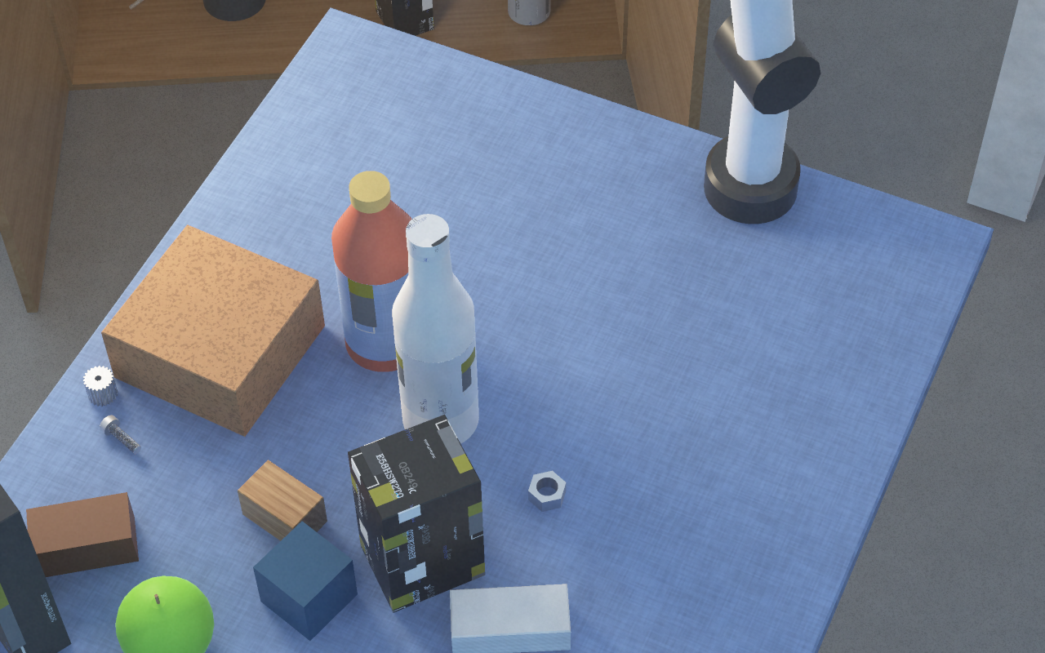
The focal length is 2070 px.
> Need depth of the block seen at column 83, row 534 from the camera. (in meters) Reply in plain English.
Depth: 1.52 m.
> What's the distance from my viewpoint to the bolt seen at column 114, row 429? (in meters) Reply in plain English.
Its depth is about 1.60 m.
> Roughly how far is point column 332, row 579 from the block seen at column 83, row 534 in the actual scene? (in meters) Reply in plain English.
I get 0.19 m.
> I need the actual distance from the nut seen at column 547, row 481 to the bolt seen at column 114, row 429, not the on-screen one. (in meters) Reply in plain English.
Best guess: 0.34 m.
